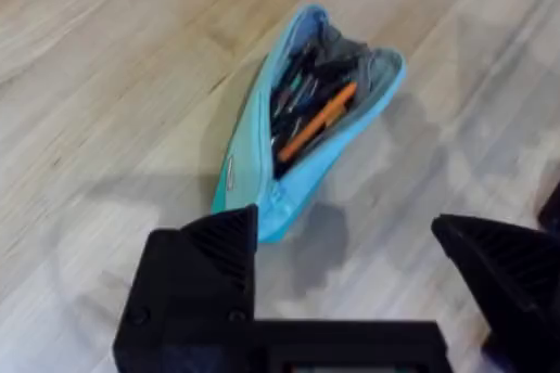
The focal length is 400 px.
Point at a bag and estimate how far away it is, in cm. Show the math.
Position in the image: (249, 184)
Edges: (248, 98), (340, 152)
Apparent size = √((340 − 248)² + (152 − 98)²) = 107 px
Real size ≈ 9.1 cm
Distance = focal length × real size ÷ apparent size = 400 × 9.1 ÷ 107 = 34.0 cm
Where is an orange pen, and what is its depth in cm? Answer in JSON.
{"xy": [326, 116], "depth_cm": 38.6}
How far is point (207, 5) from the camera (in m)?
0.416
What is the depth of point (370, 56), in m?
0.393
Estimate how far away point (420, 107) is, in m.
0.460
